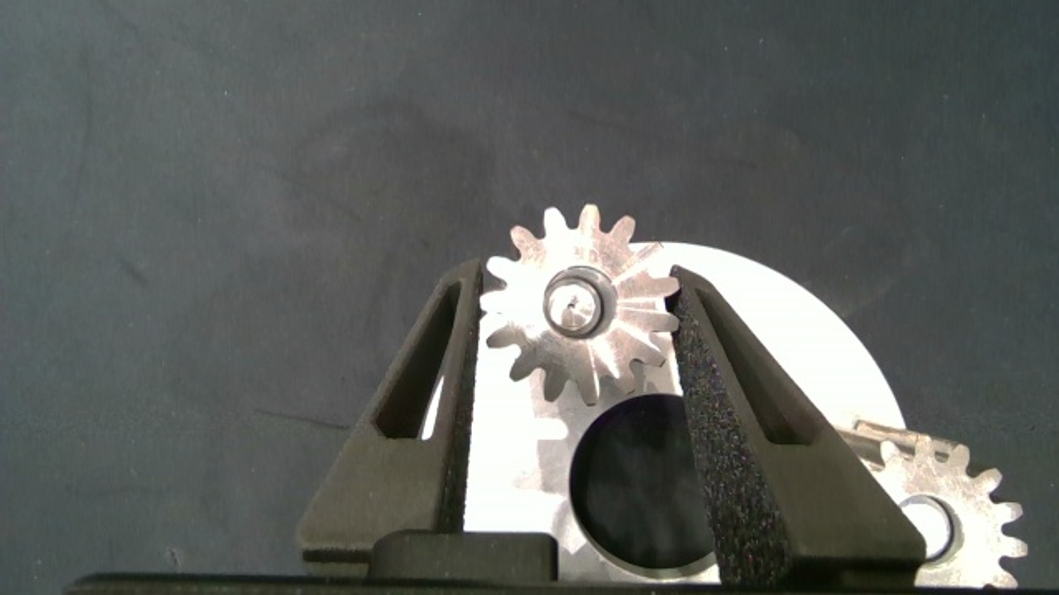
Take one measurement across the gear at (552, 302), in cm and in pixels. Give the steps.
True size ≈ 3.6 cm
Opposite edges: (482, 300), (664, 307)
Size in pixels = √((664 − 482)² + (307 − 300)²) = 182 px
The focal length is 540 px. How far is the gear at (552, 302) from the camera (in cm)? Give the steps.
Depth = focal length × true size ÷ size in pixels = 540 × 3.6 ÷ 182 = 10.7 cm
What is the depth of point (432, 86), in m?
0.176
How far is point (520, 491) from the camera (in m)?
0.152
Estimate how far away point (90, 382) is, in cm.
17.2
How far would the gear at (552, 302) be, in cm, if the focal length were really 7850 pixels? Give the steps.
Depth = focal length × true size ÷ size in pixels = 7850 × 3.6 ÷ 182 = 155.3 cm
